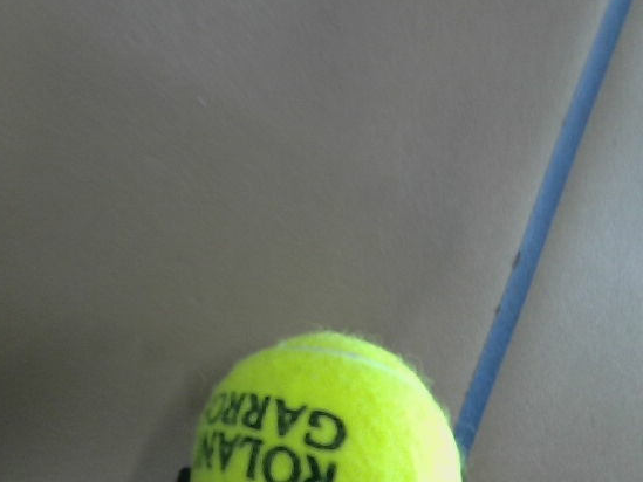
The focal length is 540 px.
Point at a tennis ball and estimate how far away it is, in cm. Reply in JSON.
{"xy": [323, 406], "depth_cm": 11.5}
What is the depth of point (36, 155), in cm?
16.4
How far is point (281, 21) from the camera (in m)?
0.181
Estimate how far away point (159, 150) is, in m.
0.174
